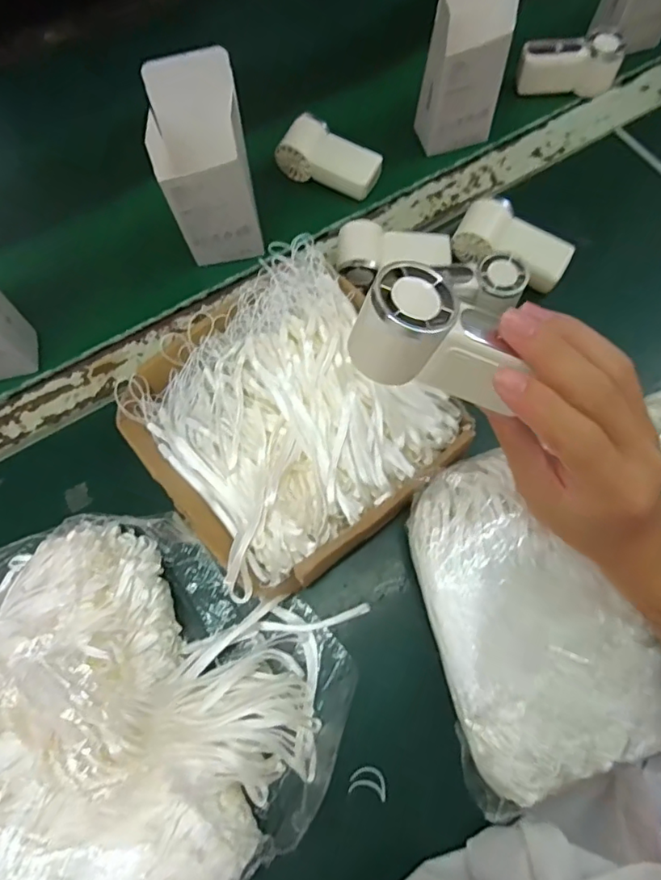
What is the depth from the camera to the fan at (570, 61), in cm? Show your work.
Opposite edges: (518, 65), (621, 65)
True span across the view ≈ 9.9 cm
Apparent span = 621 - 518 = 103 px
Focal length ≈ 540 px
Depth = focal length × true span / apparent span = 540 × 9.9 / 103 = 51.9 cm
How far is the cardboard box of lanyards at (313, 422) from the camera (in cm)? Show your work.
Opposite edges: (232, 589), (451, 399)
True span across the view ≈ 21.3 cm
Apparent span = √((451 - 232)² + (589 - 399)²) = 290 px
Depth = focal length × true span / apparent span = 540 × 21.3 / 290 = 39.7 cm
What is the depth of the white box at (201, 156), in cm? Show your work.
Opposite edges: (179, 53), (217, 264)
True span across the view ≈ 16.7 cm
Apparent span = √((217 - 179)² + (264 - 53)²) = 214 px
Depth = focal length × true span / apparent span = 540 × 16.7 / 214 = 42.1 cm
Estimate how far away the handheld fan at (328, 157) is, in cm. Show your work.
Opposite edges: (283, 137), (372, 189)
True span across the view ≈ 9.6 cm
Apparent span = √((372 - 283)² + (189 - 137)²) = 103 px
Depth = focal length × true span / apparent span = 540 × 9.6 / 103 = 50.3 cm
